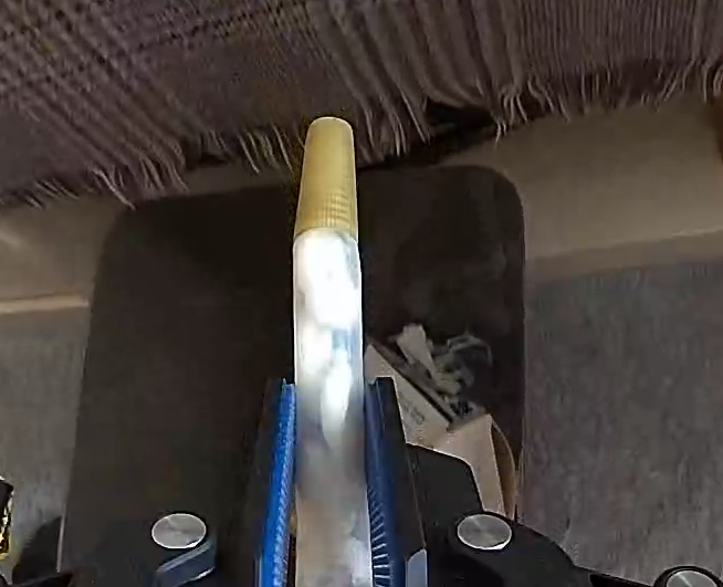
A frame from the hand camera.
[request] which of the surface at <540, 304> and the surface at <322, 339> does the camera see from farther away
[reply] In terms of distance to the camera, between the surface at <540, 304> and the surface at <322, 339> the larger belongs to the surface at <540, 304>.
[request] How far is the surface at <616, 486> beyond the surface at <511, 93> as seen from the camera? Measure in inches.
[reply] Relative to the camera, the surface at <616, 486> is deeper than the surface at <511, 93> by 7.1 in.
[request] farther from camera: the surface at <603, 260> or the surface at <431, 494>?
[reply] Seen from the camera, of the surface at <603, 260> and the surface at <431, 494> the further one is the surface at <603, 260>.
